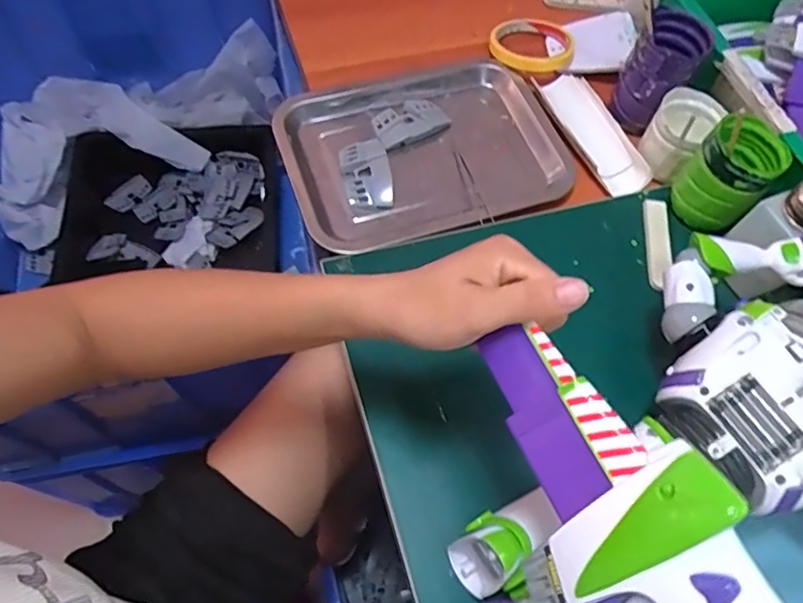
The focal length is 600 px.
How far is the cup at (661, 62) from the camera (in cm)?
55.6
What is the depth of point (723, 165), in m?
0.466
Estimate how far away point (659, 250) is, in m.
0.506
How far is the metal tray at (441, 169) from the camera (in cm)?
56.0
